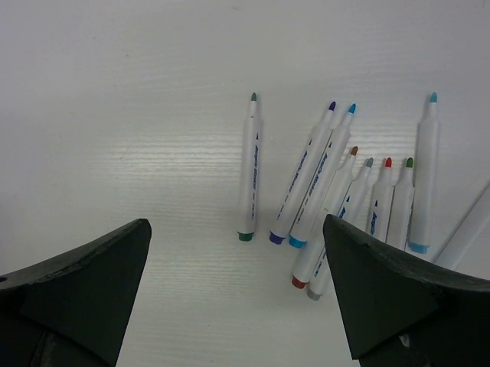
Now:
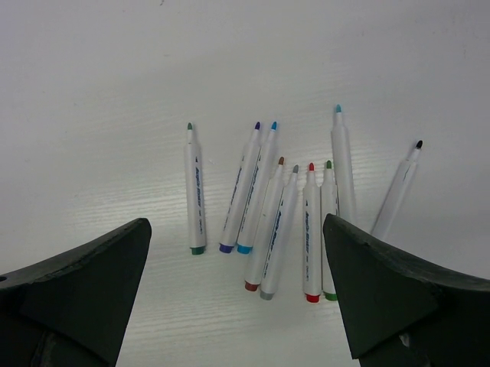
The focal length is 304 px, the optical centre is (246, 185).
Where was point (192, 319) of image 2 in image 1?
[231, 306]
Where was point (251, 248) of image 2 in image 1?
[305, 243]
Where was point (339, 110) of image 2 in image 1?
[434, 100]
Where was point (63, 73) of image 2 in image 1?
[118, 18]
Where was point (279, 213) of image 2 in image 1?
[343, 210]
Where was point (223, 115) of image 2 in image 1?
[294, 89]
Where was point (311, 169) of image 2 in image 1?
[387, 165]
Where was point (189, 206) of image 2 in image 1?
[242, 187]
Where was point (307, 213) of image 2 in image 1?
[375, 214]
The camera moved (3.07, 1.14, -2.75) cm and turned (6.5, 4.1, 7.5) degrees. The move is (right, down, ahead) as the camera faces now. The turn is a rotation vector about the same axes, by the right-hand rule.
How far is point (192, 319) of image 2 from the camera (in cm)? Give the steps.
Same point in image 1: (231, 306)
Lens distortion: small
Without the rotation = (231, 306) rotated by (-6.5, -4.1, -7.5) degrees = (227, 351)
Disparity in x = 227 - 192 = 35 px
Pixels from centre = 227 - 246 = -19 px
Depth = (focal length * move right - pixels from centre * move ahead) / disparity = (304 * 3.07 - (-19) * (-2.75)) / 35 = (933.28 - 52.25) / 35 = 881.03 / 35 = 25.2 cm
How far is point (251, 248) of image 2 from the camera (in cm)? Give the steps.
Same point in image 1: (305, 243)
Lens distortion: small
Without the rotation = (305, 243) rotated by (-6.5, -4.1, -7.5) degrees = (293, 272)
Disparity in x = 293 - 251 = 42 px
Pixels from centre = 293 - 246 = 47 px
Depth = (focal length * move right - pixels from centre * move ahead) / disparity = (304 * 3.07 - 47 * (-2.75)) / 42 = (933.28 - (-129.25)) / 42 = 1062.53 / 42 = 25.3 cm
